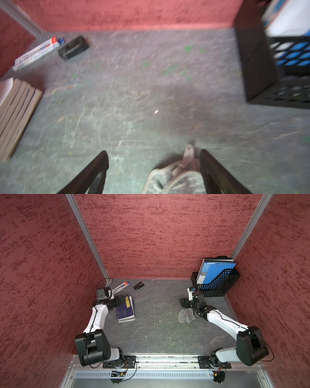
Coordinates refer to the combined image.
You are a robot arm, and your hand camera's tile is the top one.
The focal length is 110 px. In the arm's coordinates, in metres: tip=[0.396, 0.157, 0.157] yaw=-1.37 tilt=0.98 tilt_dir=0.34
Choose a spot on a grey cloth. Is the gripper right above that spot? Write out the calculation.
Grey cloth: at (176, 176)
Where the gripper would land: (167, 159)
Offset right in the image ≈ 0.016 m
Offset up in the image ≈ -0.024 m
Image right, in the arm's axes = (cos(yaw), sin(yaw)) = (cos(-1.37), sin(-1.37)) = (0.199, -0.980)
Image up, in the arm's axes = (-sin(yaw), cos(yaw)) = (0.980, 0.199)
Move = offset right × image right + offset up × image up = 0.016 × (0.199, -0.980) + (-0.024) × (0.980, 0.199) = (-0.020, -0.020) m
Goal = tip + move = (0.396, 0.157) + (-0.020, -0.020) = (0.376, 0.137) m
Distance to move = √((-0.020)² + (-0.020)²) = 0.028 m
Lined up (within 0.02 m)? 0.028 ≥ 0.02, so no
